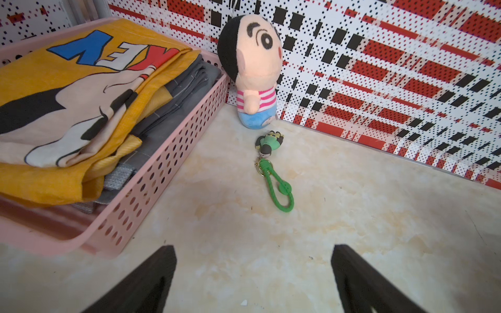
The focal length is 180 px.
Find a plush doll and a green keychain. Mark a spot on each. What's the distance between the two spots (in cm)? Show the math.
Plush doll: at (249, 44), depth ≈ 24.5 cm
Green keychain: at (268, 142), depth ≈ 32.2 cm
Difference across the image ≈ 12.8 cm
Depth difference = 32.2 - 24.5 = 7.7 cm
Straight-line distance = √(difference across the image² + depth difference²) = √(12.8² + 7.7²) = 14.9 cm
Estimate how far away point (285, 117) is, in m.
0.457
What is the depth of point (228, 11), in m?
0.313
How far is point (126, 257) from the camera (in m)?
0.191
